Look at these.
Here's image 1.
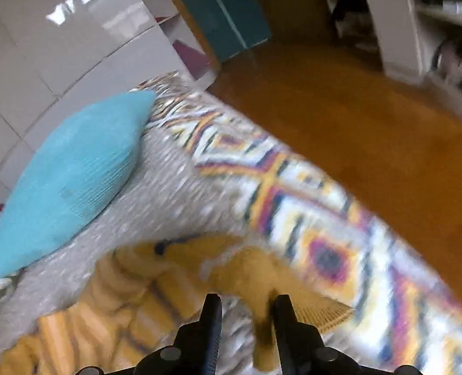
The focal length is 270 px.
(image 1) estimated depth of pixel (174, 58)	71 in
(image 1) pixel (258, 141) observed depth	15 in
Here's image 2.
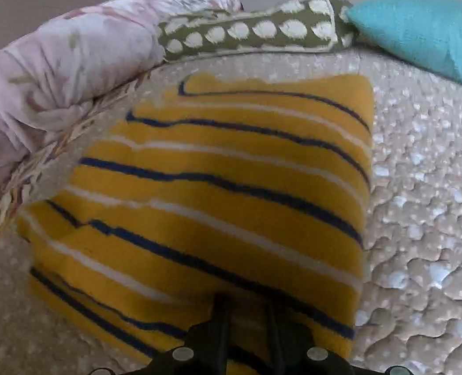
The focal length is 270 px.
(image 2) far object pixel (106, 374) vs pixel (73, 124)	Pixel (73, 124)
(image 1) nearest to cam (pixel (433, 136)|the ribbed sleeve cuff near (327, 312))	The ribbed sleeve cuff near (327, 312)
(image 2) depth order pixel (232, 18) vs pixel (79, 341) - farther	Pixel (232, 18)
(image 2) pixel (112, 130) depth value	7 in
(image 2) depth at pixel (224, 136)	6 in
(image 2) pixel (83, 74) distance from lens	18 in
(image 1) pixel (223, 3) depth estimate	90 in
